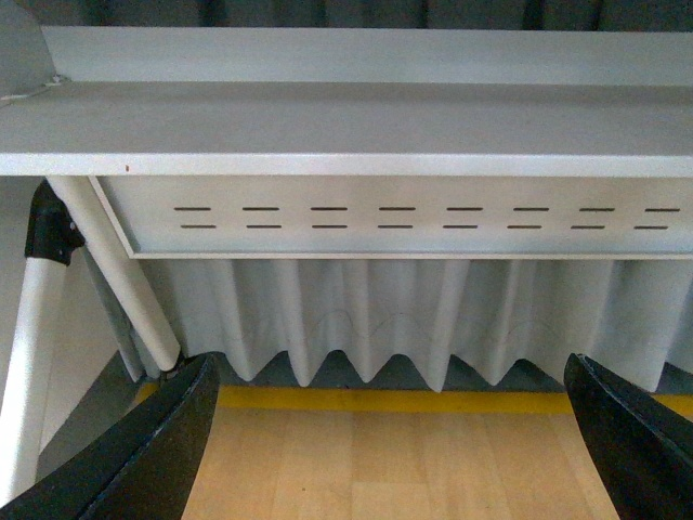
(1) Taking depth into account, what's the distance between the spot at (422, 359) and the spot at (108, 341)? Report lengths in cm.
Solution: approximately 53.8 cm
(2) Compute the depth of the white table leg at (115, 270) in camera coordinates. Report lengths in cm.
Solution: approximately 58.7 cm
